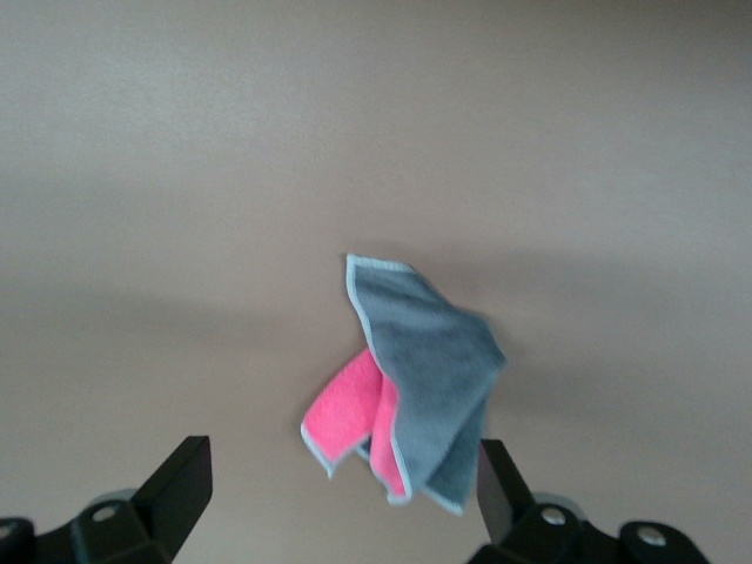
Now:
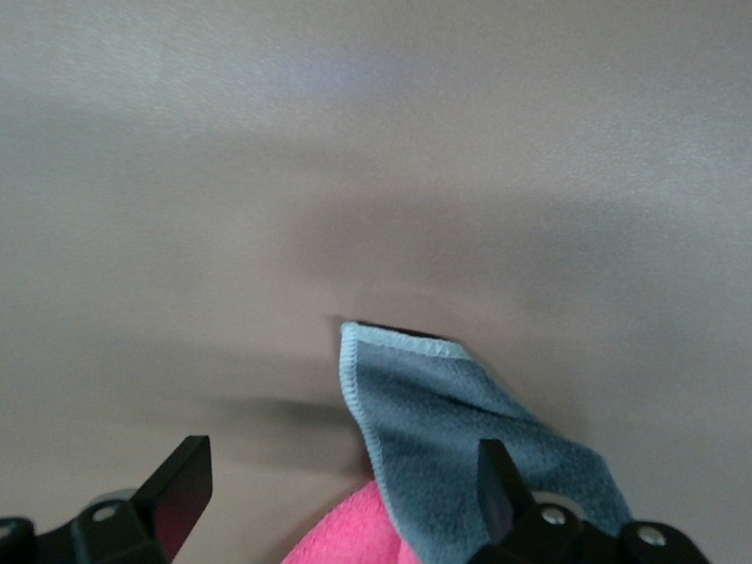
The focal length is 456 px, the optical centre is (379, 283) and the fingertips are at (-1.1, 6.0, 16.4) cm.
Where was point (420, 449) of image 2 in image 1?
[390, 322]
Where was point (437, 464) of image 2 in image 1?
[400, 329]
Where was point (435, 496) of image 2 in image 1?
[399, 345]
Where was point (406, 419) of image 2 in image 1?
[383, 306]
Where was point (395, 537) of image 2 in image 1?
[379, 374]
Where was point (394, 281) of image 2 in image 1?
[373, 232]
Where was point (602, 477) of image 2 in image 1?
[481, 327]
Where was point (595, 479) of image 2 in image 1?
[477, 328]
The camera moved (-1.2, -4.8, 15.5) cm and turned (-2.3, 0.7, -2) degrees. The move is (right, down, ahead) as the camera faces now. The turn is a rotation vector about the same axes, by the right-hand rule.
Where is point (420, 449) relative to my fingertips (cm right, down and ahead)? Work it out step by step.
In image 1: (390, 322)
Lens distortion: small
Corrected for the turn = (390, 322) rotated by (2.3, -0.7, 2) degrees = (383, 304)
Parallax in y = 304 − 449 = -145 px
Pixels from centre = 304 − 283 = 21 px
Depth = (focal length × move down − pixels from centre × move ahead) / parallax = (456 × (-4.8) − 21 × 15.5) / (-145) = (-2188.8 − 325.5) / (-145) = -2514.3 / (-145) = 17.3 cm
Right of the camera = (x − centre x) × depth / focal length = (420 − 379) × 17.3 / 456 = 1.6 cm
Down from the camera = (y − centre y) × depth / focal length = (449 − 283) × 17.3 / 456 = 6.3 cm
Offset = (right, down, depth) − fingertips = (1.6, 6.3, 17.3) − (-1.1, 6.0, 16.4) = (2.7, 0.3, 0.9) cm
Between the fingers? maybe
